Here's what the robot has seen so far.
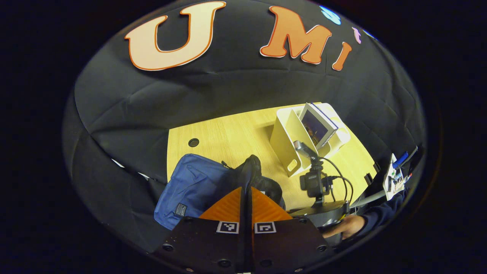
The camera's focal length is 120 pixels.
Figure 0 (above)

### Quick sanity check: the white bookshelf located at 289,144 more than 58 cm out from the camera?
nope

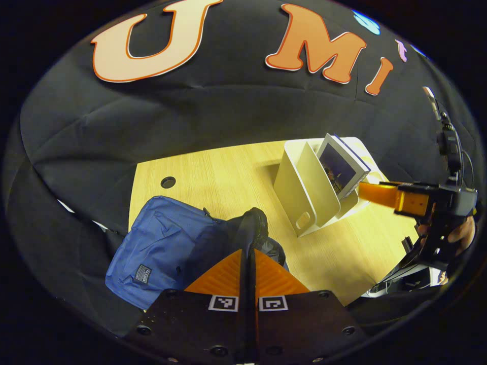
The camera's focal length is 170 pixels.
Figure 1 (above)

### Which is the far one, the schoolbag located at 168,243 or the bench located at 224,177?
The bench is deeper.

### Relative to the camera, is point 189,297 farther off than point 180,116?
nope

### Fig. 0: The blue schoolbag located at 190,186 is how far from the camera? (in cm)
Approximately 34.3 cm.

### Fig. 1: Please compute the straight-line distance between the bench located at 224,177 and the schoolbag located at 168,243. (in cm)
Close to 33.7 cm.

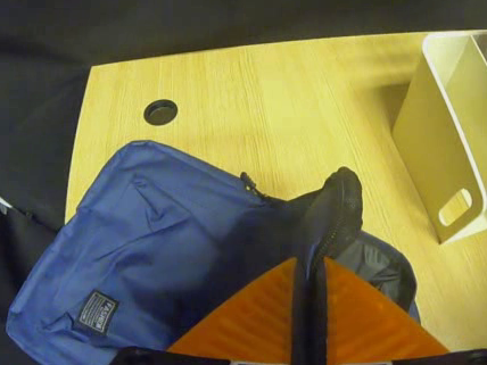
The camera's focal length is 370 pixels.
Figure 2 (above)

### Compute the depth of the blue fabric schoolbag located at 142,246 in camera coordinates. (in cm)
About 37.3 cm.

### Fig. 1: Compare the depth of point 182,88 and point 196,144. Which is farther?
Probably point 196,144.

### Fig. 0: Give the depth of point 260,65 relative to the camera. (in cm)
Maybe 40.0 cm.

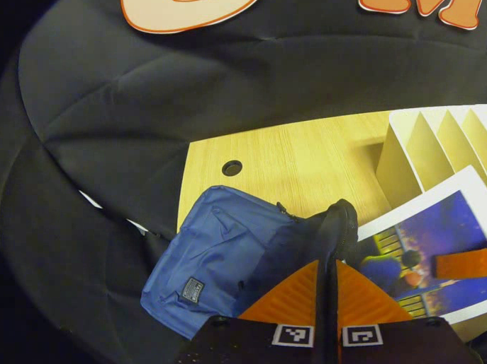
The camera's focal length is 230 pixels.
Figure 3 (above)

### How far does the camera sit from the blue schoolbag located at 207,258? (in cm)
About 37.4 cm from the camera.

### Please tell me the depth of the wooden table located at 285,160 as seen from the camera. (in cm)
About 59.7 cm from the camera.

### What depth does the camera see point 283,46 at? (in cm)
It's roughly 39.1 cm from the lens.

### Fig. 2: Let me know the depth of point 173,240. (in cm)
38.1 cm, roughly.

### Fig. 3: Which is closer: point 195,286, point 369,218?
Point 195,286 is closer.

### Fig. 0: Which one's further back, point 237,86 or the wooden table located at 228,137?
the wooden table located at 228,137

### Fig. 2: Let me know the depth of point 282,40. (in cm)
63.0 cm.

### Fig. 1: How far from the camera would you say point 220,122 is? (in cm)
I'd say 52.6 cm.

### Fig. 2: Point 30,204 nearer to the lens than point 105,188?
nope

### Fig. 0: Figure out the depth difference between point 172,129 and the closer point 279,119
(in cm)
It's 18.5 cm farther away.

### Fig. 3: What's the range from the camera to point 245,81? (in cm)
The camera is 49.2 cm from point 245,81.

